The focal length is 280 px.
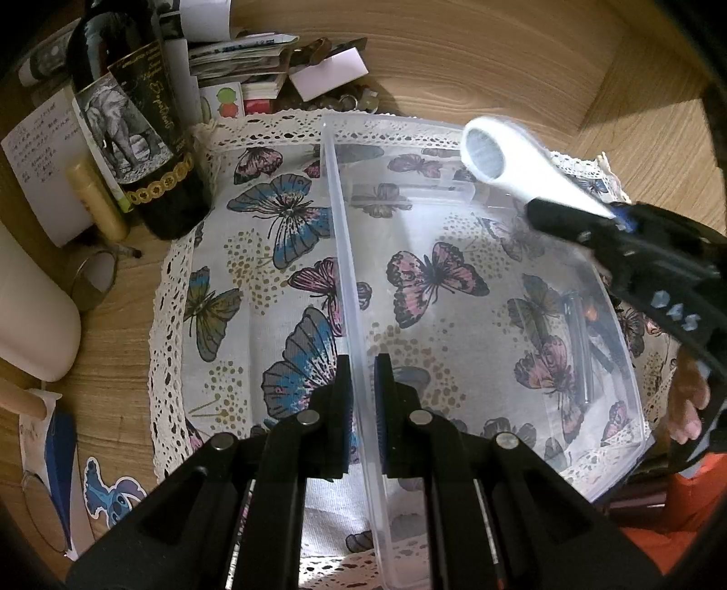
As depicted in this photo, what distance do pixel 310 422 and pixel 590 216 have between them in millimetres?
143

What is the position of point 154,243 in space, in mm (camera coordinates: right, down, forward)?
(-189, -46, 198)

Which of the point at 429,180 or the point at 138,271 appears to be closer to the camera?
the point at 138,271

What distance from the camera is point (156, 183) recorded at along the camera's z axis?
149mm

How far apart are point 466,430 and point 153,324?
8.90 inches

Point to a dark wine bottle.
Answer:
[136,118]

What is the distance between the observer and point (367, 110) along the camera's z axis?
0.25m

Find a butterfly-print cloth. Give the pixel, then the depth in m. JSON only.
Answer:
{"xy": [255, 272], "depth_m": 0.183}

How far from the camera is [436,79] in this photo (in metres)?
0.28

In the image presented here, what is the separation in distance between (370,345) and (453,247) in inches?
4.28

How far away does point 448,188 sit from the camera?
0.24m

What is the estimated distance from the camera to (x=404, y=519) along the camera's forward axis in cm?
12.0

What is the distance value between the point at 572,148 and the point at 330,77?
18.63 inches

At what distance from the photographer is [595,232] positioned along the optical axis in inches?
3.71

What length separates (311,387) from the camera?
15.2 centimetres

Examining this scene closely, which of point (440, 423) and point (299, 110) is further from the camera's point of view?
point (299, 110)

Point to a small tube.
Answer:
(96, 200)

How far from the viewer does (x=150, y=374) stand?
0.14 meters

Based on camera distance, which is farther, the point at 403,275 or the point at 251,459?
the point at 403,275

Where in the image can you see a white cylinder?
[32,313]

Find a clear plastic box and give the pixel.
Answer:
[477, 291]

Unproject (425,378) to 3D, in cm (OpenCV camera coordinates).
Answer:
(3.8, 5.2, 16.3)
